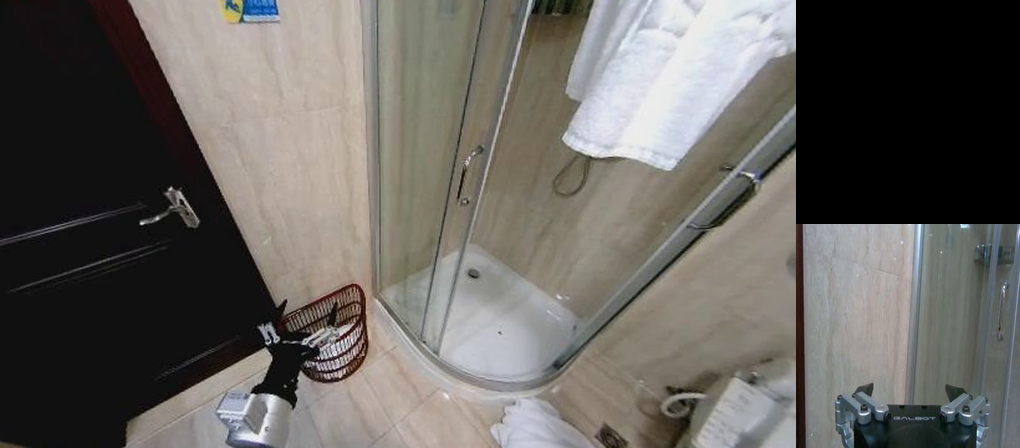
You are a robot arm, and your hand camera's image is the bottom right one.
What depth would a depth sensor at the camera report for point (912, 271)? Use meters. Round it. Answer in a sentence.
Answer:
That's 0.82 m.
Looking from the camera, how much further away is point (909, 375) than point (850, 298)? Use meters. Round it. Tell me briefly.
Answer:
About 0.22 m.
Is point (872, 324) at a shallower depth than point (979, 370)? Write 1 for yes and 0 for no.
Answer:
0
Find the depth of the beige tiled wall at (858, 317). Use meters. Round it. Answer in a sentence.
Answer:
The beige tiled wall at (858, 317) sits about 0.65 m away.
